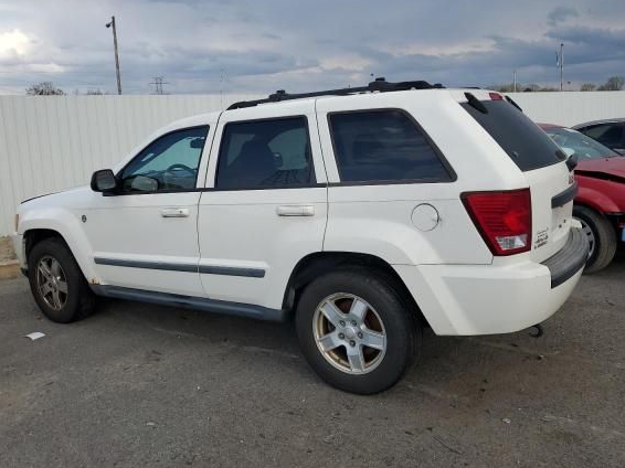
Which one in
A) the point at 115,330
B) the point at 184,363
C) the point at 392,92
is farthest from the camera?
the point at 115,330

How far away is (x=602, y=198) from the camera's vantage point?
18.6ft

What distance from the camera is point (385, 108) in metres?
3.38

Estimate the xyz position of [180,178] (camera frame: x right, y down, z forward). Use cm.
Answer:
(-98, -42, 429)

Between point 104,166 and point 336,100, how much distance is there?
7.54m

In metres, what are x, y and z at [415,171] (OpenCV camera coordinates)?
(0.58, -0.35, 3.24)

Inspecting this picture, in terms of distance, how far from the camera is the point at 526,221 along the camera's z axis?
10.2ft

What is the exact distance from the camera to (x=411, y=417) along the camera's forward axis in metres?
3.32

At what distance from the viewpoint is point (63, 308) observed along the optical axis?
5188 mm

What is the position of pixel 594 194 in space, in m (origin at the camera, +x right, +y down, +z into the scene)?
(2.82, -0.39, 5.72)

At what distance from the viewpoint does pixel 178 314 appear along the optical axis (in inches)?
214

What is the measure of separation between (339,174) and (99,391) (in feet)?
7.06

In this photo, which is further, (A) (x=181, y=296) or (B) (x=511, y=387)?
(A) (x=181, y=296)

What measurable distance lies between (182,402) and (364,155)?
192cm

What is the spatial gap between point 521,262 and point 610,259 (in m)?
3.32

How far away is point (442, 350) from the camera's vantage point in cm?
425

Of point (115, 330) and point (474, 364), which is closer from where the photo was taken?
point (474, 364)

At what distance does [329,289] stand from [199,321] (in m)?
2.06

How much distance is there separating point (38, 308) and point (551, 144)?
5.01 meters

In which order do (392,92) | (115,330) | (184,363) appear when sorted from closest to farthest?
(392,92) → (184,363) → (115,330)

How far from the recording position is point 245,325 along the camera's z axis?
5.04 m

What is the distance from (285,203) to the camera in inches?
143

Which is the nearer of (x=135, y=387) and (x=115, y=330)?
(x=135, y=387)
